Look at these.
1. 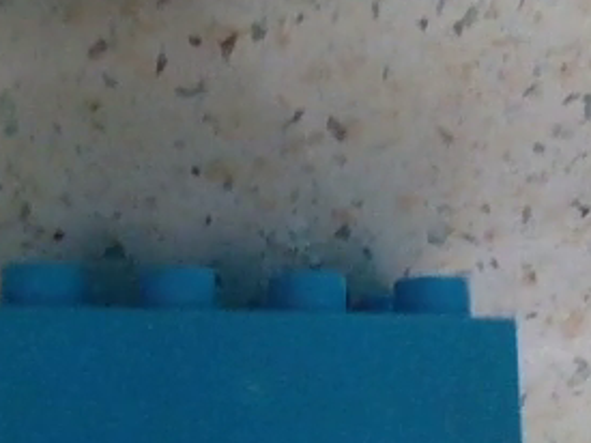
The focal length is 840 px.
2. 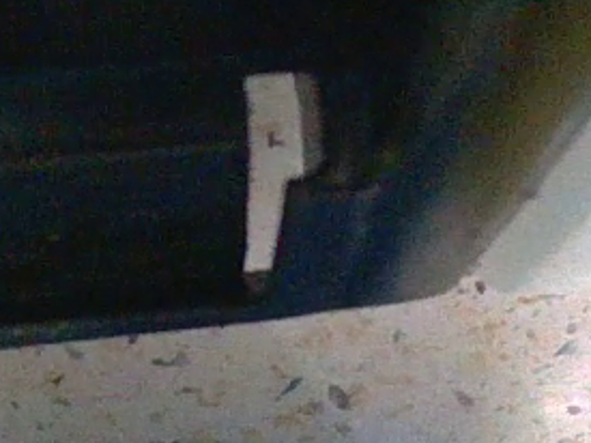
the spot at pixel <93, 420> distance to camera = 3.7 inches
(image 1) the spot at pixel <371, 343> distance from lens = 3.7 inches
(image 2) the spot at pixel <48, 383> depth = 3.6 inches
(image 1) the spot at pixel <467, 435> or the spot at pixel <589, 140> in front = the spot at pixel <467, 435>
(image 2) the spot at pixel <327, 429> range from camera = 3.9 inches
